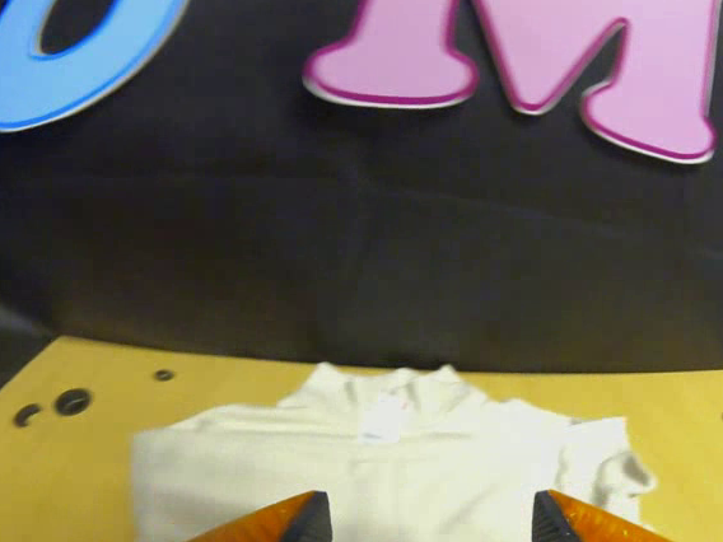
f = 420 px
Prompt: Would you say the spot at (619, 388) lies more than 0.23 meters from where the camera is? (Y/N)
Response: Y.

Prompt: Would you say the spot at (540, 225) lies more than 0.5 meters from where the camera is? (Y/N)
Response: N.

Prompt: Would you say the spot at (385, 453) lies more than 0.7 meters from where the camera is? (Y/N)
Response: N.

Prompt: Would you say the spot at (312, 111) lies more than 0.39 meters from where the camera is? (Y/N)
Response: N.

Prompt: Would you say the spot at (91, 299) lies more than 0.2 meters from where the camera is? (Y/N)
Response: Y.

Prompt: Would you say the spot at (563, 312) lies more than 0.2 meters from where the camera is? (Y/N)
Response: Y.

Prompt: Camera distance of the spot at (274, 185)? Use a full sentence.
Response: Seen from the camera, the spot at (274, 185) lies at a depth of 0.304 meters.

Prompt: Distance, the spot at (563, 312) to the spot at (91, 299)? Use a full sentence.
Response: A straight line from the spot at (563, 312) to the spot at (91, 299) would be 0.509 meters long.

